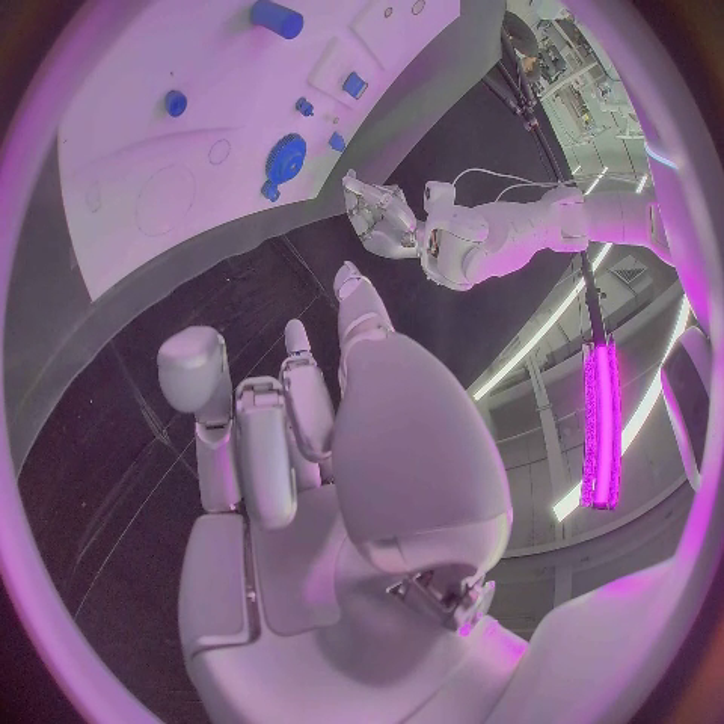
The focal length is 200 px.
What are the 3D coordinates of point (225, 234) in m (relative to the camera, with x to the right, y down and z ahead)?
(-0.184, -0.144, 0.233)

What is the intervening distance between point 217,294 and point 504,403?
323.8cm

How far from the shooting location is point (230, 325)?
2.172 ft

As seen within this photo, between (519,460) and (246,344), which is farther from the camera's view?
(519,460)

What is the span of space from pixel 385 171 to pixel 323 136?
1.390ft

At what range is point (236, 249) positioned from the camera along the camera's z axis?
28.4cm

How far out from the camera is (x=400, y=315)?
101.1cm

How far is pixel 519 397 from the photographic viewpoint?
2.325m

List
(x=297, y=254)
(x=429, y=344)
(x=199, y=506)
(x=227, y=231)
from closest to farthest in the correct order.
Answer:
1. (x=227, y=231)
2. (x=199, y=506)
3. (x=297, y=254)
4. (x=429, y=344)

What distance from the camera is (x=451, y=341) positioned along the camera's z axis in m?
1.089

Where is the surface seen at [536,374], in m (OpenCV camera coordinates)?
(2.390, 0.142, 2.060)

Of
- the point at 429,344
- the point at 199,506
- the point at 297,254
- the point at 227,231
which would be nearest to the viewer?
the point at 227,231

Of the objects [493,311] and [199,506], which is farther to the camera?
[493,311]

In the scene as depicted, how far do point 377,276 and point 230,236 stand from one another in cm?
76.9

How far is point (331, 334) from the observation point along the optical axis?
3.051 feet

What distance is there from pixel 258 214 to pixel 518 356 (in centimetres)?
262.4

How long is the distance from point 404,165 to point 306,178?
0.520m

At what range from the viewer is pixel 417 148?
550 millimetres

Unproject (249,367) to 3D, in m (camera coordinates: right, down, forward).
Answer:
(-0.398, 0.018, 0.707)

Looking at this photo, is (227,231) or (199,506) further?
(199,506)

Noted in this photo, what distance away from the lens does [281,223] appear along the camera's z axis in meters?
0.346

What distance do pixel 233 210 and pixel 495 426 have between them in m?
3.192

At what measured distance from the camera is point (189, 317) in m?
0.562
